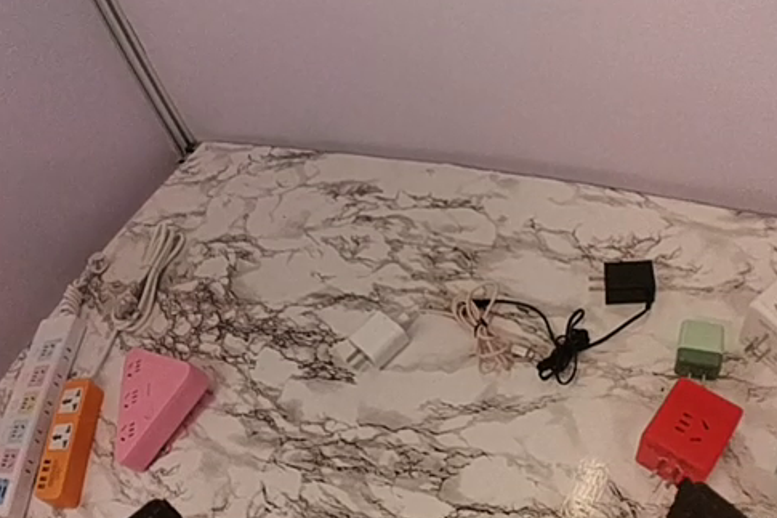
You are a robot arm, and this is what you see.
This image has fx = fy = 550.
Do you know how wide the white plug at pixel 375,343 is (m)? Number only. 0.042
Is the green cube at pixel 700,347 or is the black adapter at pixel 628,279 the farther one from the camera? black adapter
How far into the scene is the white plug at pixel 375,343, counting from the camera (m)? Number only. 0.521
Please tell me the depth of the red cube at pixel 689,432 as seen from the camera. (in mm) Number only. 351
